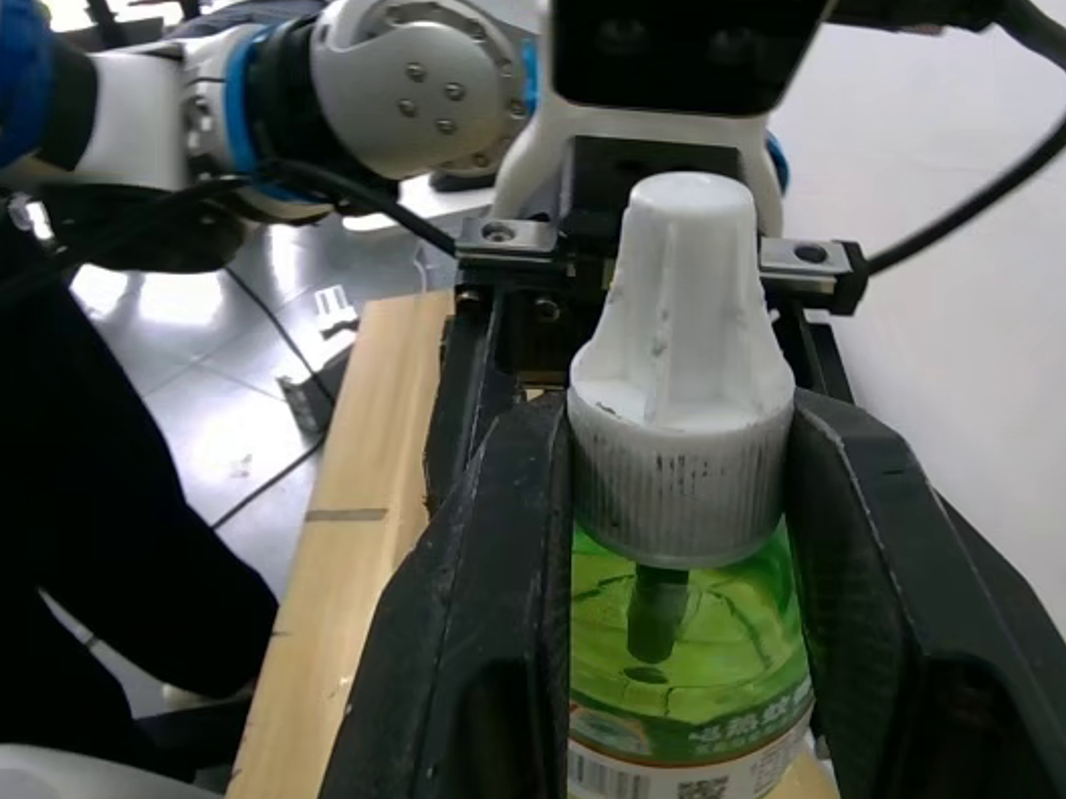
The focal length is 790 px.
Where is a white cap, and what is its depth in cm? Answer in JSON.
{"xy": [681, 392], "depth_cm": 8.6}
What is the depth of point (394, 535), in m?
0.416
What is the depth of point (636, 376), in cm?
8.8
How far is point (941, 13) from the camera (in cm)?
13.0
